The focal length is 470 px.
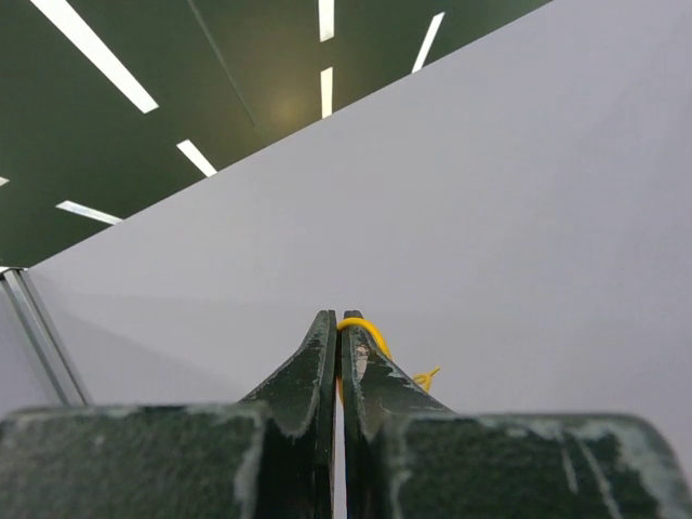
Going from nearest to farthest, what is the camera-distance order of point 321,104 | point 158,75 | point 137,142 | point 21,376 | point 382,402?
1. point 382,402
2. point 21,376
3. point 158,75
4. point 137,142
5. point 321,104

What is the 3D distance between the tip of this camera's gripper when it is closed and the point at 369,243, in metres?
0.501

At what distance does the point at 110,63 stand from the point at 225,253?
85.50 inches

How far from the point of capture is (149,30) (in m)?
2.238

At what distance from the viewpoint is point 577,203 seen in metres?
0.648

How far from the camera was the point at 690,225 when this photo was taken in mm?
647

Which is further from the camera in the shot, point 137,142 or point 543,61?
point 137,142

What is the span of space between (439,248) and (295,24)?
90.54 inches

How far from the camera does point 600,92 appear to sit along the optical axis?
2.141 ft

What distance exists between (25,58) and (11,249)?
2.061 metres

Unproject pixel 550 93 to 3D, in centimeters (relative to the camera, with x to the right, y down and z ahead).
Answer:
(28.8, -23.3, 65.3)

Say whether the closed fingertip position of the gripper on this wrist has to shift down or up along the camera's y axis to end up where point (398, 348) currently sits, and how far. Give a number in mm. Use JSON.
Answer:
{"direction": "down", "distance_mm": 104}

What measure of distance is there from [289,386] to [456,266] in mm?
582

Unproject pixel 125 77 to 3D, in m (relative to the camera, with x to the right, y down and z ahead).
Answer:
(-1.154, -0.955, 2.436)

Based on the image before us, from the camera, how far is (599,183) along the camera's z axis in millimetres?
649

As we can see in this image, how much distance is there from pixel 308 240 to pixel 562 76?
0.426 metres

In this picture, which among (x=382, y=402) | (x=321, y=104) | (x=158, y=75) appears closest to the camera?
(x=382, y=402)

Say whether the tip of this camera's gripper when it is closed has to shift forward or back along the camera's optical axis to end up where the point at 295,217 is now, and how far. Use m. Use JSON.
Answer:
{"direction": "forward", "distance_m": 0.500}

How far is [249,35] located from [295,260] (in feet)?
7.315

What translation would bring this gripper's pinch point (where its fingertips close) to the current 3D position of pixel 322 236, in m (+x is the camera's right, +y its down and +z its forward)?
(-0.031, -0.051, 0.499)

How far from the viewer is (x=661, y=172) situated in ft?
2.131

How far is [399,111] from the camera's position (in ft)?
2.139

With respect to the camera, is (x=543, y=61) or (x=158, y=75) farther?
(x=158, y=75)

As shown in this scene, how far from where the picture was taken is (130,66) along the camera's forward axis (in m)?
2.399

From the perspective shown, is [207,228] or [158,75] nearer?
[207,228]

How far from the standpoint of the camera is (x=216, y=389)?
642 millimetres

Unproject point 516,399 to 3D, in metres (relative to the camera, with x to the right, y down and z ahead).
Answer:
(0.233, 0.192, 0.637)
